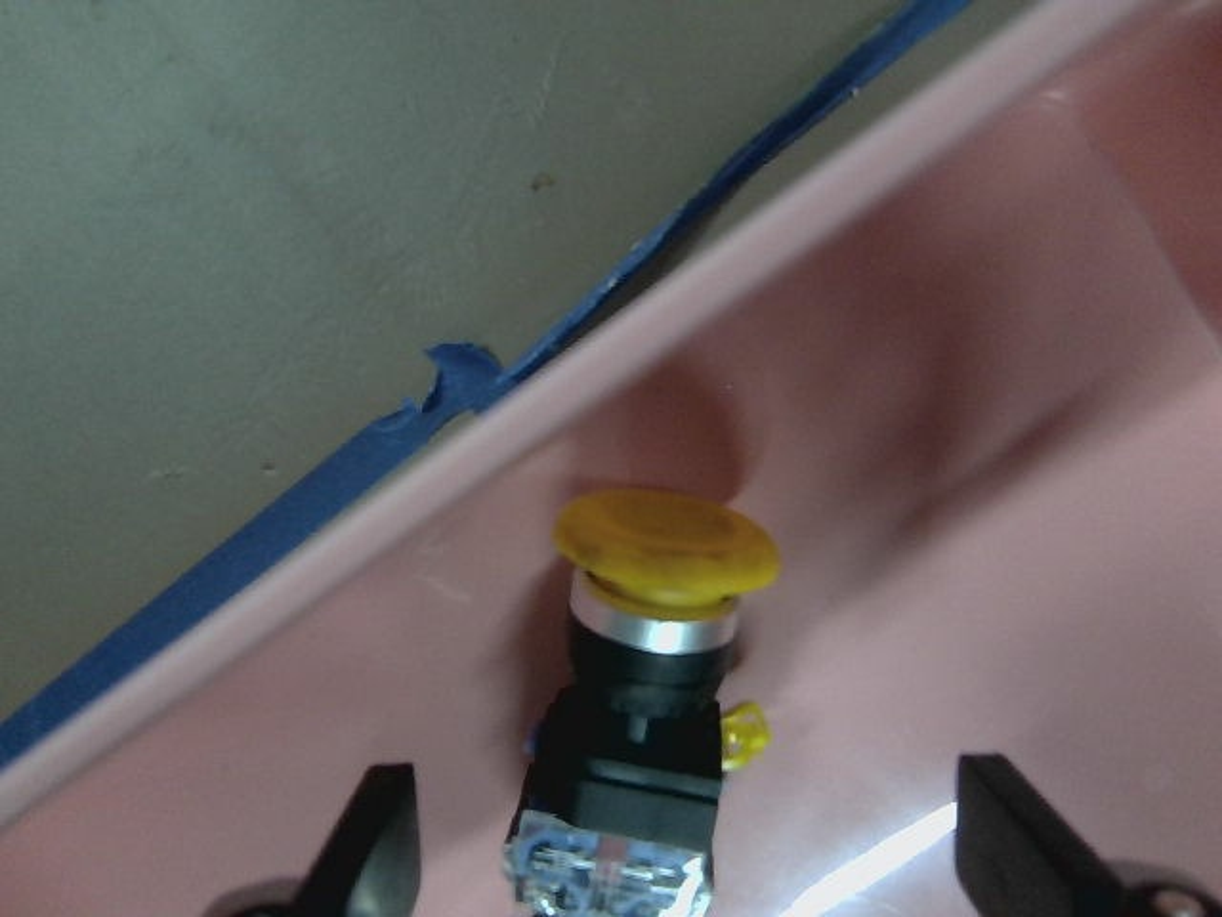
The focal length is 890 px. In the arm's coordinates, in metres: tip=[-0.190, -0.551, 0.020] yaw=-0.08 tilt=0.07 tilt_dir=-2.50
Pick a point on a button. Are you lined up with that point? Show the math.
Button: at (646, 669)
Going straight down, the gripper lands at: (680, 781)
Gap right in the picture ~ -0.005 m
Gap up in the picture ~ 0.027 m
Picture right, in the arm's axes = (cos(yaw), sin(yaw)) = (cos(-0.08), sin(-0.08)) = (0.997, -0.080)
Picture up, in the arm's axes = (-sin(yaw), cos(yaw)) = (0.080, 0.997)
Move = gap right * picture right + gap up * picture up = -0.005 * (0.997, -0.080) + 0.027 * (0.080, 0.997) = (-0.003, 0.027) m
Goal = tip + move = (-0.190, -0.551) + (-0.003, 0.027) = (-0.193, -0.524) m
Length of the move = sqrt((-0.003)**2 + 0.027**2) = 0.027 m
Lined up (within 0.02 m)? 0.027 >= 0.02, so no
